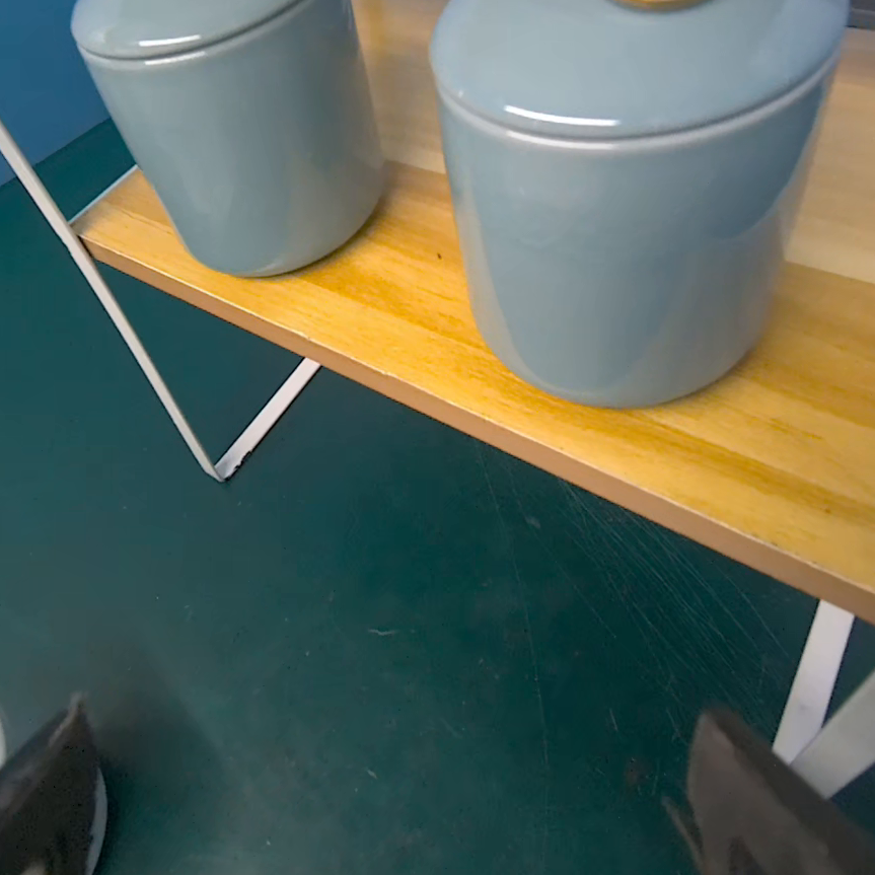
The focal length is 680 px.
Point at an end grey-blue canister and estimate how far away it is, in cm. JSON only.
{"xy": [638, 41], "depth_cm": 11.4}
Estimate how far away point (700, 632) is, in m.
0.292
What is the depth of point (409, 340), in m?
0.198
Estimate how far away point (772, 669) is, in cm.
27.7
